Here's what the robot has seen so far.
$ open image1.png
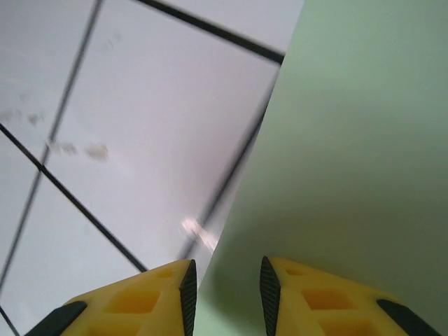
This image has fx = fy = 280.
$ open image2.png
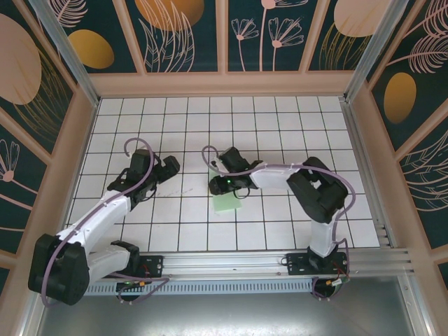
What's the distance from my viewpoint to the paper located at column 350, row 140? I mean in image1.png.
0.081 m
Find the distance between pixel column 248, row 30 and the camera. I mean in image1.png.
0.097 m
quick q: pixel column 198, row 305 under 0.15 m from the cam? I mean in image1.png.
yes
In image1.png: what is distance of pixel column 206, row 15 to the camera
0.104 m
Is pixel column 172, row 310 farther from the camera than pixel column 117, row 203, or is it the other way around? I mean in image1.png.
pixel column 117, row 203
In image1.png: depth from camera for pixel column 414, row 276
0.075 m
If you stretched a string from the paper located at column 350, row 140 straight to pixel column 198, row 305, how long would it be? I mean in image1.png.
0.082 m
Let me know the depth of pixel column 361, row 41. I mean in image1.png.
0.079 m
